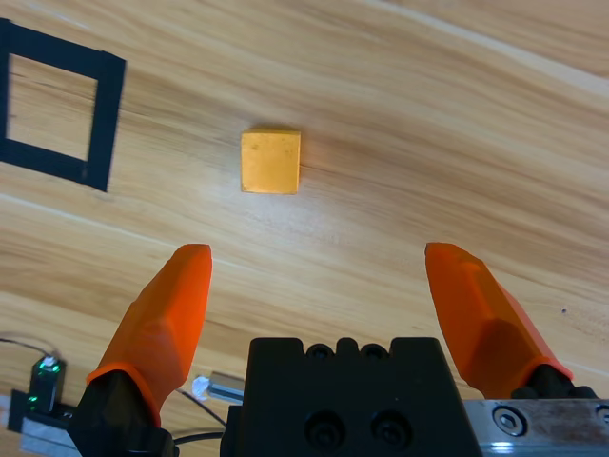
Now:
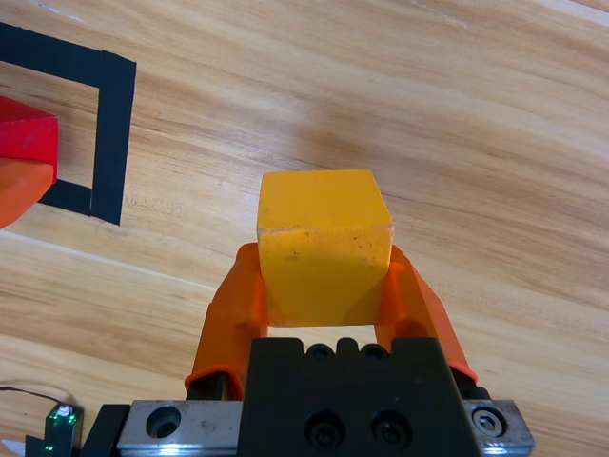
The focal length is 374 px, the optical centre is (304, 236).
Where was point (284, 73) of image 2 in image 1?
[242, 72]
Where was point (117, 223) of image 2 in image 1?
[105, 190]
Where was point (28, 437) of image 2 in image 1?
[13, 391]
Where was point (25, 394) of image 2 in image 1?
[15, 346]
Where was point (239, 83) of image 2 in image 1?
[206, 78]
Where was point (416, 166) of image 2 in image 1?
[345, 147]
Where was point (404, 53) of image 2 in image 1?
[332, 59]
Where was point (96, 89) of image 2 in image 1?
[95, 81]
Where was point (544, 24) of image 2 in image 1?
[434, 41]
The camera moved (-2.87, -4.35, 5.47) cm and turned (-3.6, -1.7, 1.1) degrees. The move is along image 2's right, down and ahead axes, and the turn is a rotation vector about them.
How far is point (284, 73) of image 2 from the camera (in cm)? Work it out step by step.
Same point in image 1: (242, 72)
Lens distortion: small
With the camera's turn undone = (242, 72) rotated by (3.6, 1.7, -1.1) degrees = (248, 45)
Shift in x = 248 - 284 = -36 px
Pixels from centre = 248 - 304 = -56 px
Depth = (focal length · move right - pixels from centre · move ahead) / shift = (374 · (-2.87) - (-56) · 5.47) / (-36) = (-1073.38 - (-306.32)) / (-36) = -767.06 / (-36) = 21.3 cm
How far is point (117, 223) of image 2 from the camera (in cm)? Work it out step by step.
Same point in image 1: (105, 190)
Lens distortion: small
With the camera's turn undone = (105, 190) rotated by (3.6, 1.7, -1.1) degrees = (116, 171)
Shift in y = 171 - 223 = -52 px
Pixels from centre = 171 - 236 = -65 px
Depth = (focal length · move down - pixels from centre · move ahead) / shift = (374 · (-4.35) - (-65) · 5.47) / (-52) = (-1626.9 - (-355.55)) / (-52) = -1271.35 / (-52) = 24.4 cm
